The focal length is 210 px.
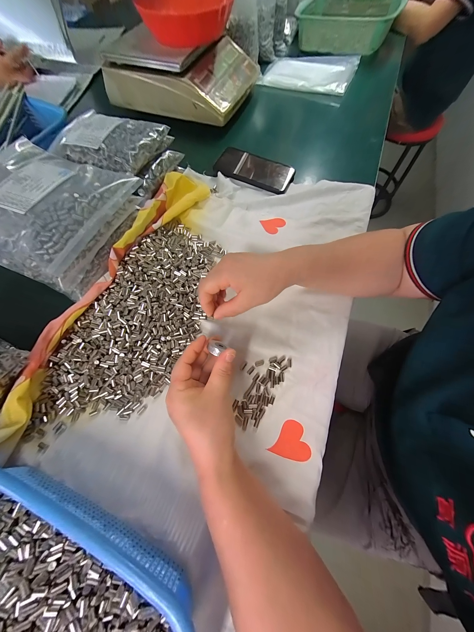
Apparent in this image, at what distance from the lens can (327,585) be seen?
6.87 inches

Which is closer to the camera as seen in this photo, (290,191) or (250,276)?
(250,276)

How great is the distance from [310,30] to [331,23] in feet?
0.196

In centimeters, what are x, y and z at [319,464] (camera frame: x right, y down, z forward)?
(9.5, 17.1, 23.6)

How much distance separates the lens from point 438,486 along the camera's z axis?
17.5 centimetres

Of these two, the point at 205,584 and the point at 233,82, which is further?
the point at 233,82

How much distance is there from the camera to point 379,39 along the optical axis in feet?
1.928

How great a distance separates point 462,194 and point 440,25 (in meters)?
0.910

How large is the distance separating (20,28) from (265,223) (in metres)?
0.889

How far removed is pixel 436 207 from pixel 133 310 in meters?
1.808

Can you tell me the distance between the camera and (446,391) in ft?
0.626

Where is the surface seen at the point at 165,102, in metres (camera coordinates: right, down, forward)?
(-0.170, -0.507, 0.489)

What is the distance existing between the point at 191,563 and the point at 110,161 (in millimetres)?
531

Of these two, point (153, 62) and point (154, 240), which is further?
point (153, 62)

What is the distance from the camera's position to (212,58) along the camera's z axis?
496 millimetres

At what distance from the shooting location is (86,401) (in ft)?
0.878

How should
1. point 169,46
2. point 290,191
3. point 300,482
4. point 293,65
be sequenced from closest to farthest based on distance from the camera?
point 300,482 < point 290,191 < point 169,46 < point 293,65

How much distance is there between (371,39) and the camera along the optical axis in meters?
0.589

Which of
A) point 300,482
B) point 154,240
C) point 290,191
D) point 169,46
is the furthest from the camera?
point 169,46

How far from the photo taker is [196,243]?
0.371m

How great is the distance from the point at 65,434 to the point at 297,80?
953mm

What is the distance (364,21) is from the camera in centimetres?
58.2

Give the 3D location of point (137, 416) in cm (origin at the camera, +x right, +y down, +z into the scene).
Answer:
(-12.6, 12.8, 26.2)
